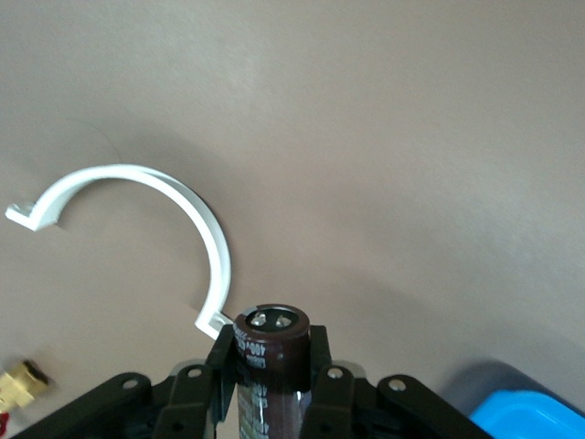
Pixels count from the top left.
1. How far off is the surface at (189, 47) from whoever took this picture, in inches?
10.2 inches
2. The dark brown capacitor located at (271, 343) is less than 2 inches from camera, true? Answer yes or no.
no
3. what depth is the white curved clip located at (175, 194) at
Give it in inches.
10.2 inches
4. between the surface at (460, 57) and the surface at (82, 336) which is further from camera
the surface at (82, 336)
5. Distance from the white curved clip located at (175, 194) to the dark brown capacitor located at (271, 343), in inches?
6.6 inches
